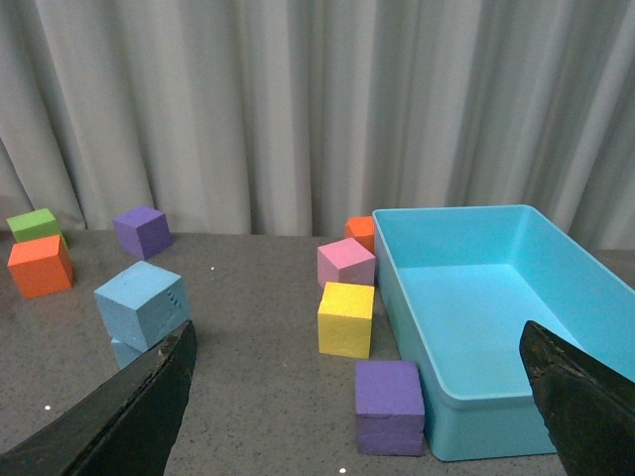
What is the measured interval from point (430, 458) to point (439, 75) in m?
0.512

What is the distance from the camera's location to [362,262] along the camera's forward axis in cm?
52.0

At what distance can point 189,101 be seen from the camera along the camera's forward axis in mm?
593

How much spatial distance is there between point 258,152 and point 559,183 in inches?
19.93

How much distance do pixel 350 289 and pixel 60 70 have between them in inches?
20.38

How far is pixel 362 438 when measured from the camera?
1.134 feet

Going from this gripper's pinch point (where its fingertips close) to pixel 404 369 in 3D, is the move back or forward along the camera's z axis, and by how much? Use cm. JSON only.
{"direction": "forward", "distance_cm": 26.4}

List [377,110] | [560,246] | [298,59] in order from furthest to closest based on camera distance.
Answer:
[377,110]
[298,59]
[560,246]

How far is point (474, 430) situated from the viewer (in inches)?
12.50

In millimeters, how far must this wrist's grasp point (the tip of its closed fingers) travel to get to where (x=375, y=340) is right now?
397

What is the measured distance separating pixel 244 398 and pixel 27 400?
23.0 cm

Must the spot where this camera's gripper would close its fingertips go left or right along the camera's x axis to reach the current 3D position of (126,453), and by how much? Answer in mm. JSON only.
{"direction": "left", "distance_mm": 43}

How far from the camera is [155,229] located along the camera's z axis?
2.113 ft

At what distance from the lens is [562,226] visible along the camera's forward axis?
67.5cm

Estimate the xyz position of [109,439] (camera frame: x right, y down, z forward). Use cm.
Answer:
(-3.5, 3.3, 6.6)

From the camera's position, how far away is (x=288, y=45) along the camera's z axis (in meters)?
0.550

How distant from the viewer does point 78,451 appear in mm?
60

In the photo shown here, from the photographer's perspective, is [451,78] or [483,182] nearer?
[451,78]

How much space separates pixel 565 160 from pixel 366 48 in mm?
371

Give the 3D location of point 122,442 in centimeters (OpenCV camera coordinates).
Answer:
(-3.5, 3.6, 7.0)

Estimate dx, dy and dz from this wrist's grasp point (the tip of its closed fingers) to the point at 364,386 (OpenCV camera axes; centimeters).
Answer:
(3.3, 10.5, 25.0)

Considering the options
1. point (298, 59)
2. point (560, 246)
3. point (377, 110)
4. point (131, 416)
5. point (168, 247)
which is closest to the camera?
point (131, 416)

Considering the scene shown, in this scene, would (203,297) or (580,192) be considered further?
(580,192)

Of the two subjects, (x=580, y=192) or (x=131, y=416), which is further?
(x=580, y=192)

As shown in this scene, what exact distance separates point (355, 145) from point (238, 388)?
1.362 feet

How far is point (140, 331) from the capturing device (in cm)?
37.1

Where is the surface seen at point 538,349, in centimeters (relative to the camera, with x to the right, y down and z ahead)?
(5.2, 2.5, 9.2)
